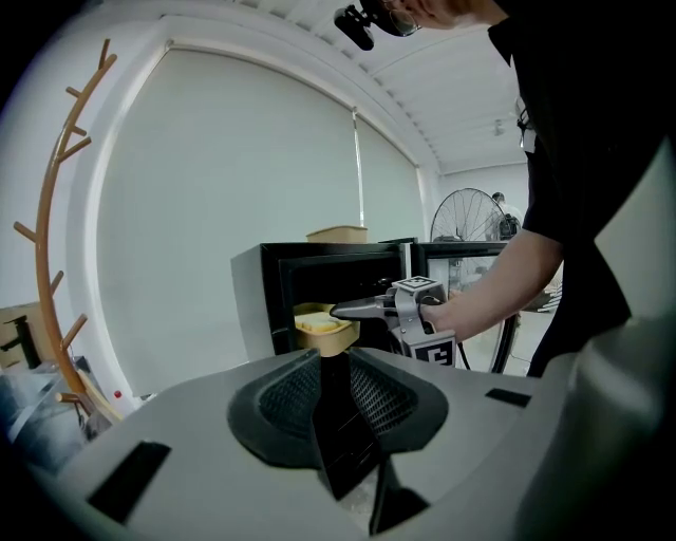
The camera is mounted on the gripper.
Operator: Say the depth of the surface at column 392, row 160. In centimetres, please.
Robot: Around 173.9 centimetres.
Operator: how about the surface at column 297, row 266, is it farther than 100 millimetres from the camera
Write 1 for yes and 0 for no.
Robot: 1
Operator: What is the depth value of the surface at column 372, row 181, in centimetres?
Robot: 145.6 centimetres from the camera.
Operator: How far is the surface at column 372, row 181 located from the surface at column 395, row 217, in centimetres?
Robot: ~55.3 centimetres
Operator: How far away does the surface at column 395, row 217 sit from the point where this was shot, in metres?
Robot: Roughly 1.794 metres.
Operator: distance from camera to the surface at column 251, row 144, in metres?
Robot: It's 0.699 metres away.
